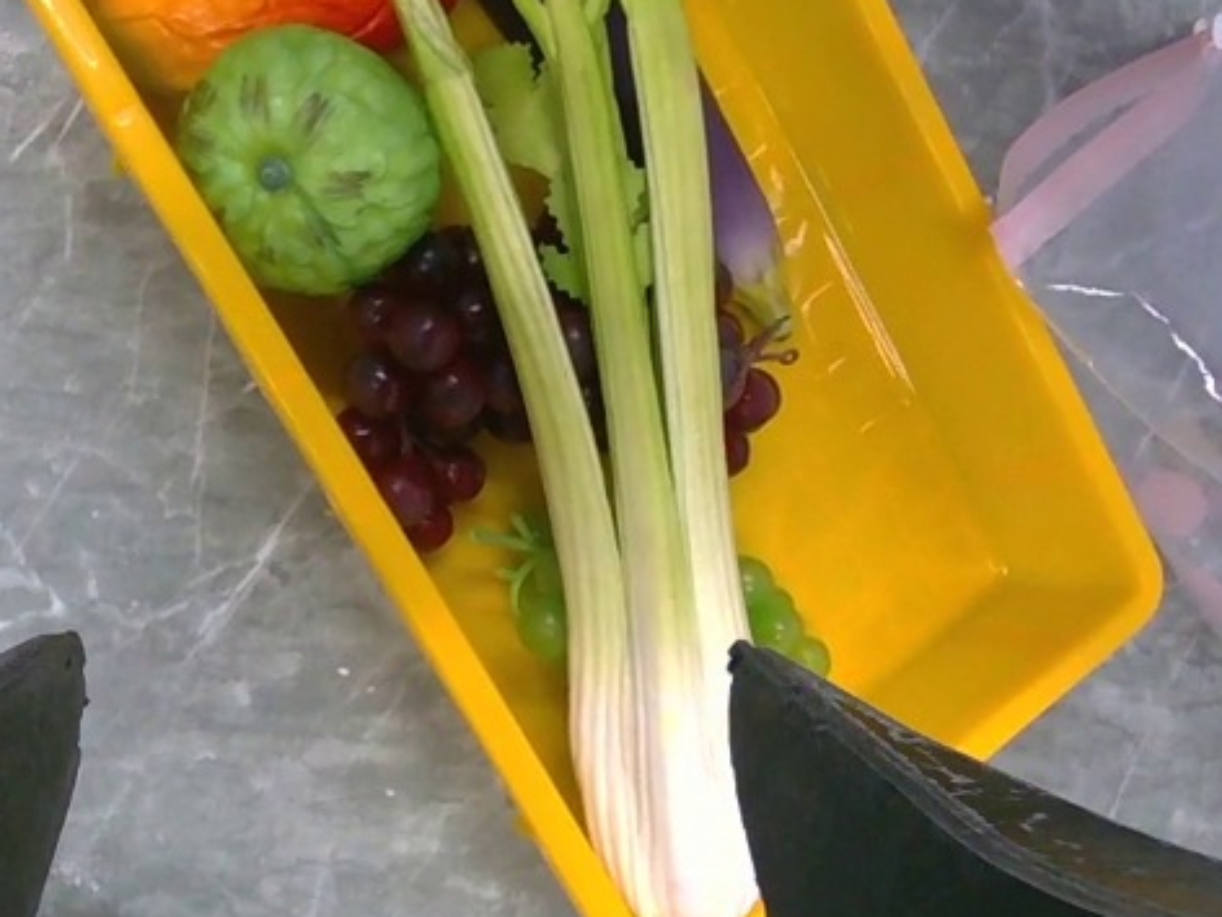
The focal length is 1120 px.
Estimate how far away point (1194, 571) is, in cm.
43.5
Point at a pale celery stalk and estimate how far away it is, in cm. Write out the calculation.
Pixel: (576, 498)
Edges: (446, 17), (657, 909)
Apparent size = sqrt((657 - 446)^2 + (909 - 17)^2) = 917 px
Physical size: about 26.9 cm
Distance from the camera = focal length * physical size / apparent size = 1120 * 26.9 / 917 = 32.9 cm
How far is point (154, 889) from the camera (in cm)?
35.6
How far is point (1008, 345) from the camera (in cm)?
38.9
